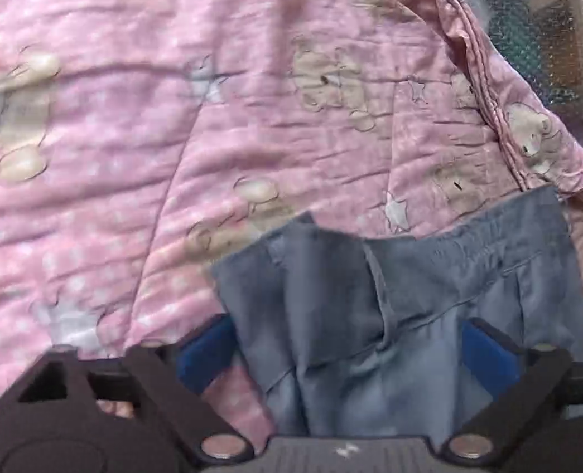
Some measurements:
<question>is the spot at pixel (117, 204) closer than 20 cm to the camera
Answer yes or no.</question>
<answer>Yes.</answer>
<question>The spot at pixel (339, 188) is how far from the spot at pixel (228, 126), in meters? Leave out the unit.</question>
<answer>0.066</answer>
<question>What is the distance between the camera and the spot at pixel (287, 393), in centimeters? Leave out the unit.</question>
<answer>14.9</answer>
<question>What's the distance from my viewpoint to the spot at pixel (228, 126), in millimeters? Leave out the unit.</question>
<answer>177</answer>
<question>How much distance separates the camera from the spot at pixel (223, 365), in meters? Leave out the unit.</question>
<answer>0.134</answer>
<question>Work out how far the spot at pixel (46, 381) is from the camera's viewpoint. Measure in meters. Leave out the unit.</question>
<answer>0.081</answer>
